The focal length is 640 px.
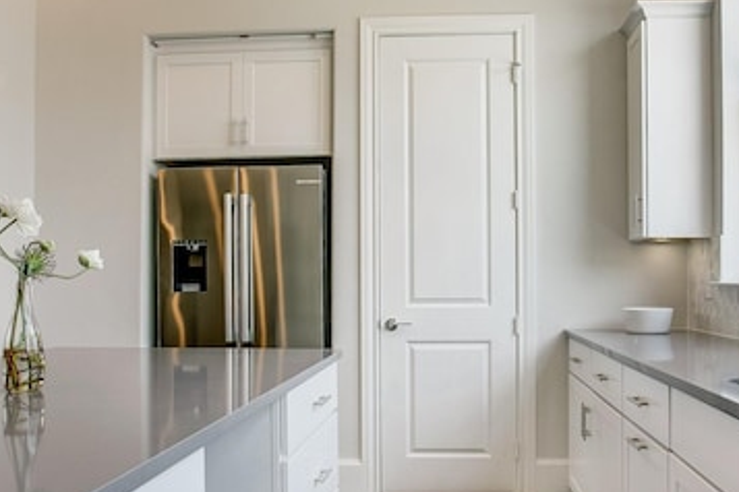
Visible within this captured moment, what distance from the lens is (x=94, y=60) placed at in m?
3.72

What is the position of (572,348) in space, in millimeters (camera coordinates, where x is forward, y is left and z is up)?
(3007, -995, -502)

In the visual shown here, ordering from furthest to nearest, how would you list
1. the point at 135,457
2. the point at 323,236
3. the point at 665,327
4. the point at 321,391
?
the point at 323,236
the point at 665,327
the point at 321,391
the point at 135,457

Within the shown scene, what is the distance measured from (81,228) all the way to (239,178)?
3.01 ft

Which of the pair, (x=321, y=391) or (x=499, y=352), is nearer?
(x=321, y=391)

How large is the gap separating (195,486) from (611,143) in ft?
9.14

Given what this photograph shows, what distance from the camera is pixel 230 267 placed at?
3.38 metres

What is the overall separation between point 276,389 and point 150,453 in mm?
540

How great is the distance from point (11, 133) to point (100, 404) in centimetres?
286

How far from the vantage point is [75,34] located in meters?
3.75

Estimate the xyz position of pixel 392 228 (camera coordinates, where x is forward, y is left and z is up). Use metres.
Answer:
(3.33, -0.13, 0.08)

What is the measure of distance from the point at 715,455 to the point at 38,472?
1228 mm

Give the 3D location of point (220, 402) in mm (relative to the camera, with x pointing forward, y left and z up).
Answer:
(1237, 280, -301)

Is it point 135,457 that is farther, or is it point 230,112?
point 230,112

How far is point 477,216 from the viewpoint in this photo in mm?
3273

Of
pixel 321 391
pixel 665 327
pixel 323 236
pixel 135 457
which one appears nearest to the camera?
pixel 135 457

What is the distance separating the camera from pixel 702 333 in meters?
2.82

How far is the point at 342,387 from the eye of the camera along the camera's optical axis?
332 centimetres

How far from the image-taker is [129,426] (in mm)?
1036

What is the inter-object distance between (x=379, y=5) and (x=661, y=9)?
139cm

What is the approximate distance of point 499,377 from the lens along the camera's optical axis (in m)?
3.19

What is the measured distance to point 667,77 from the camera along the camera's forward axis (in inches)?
114
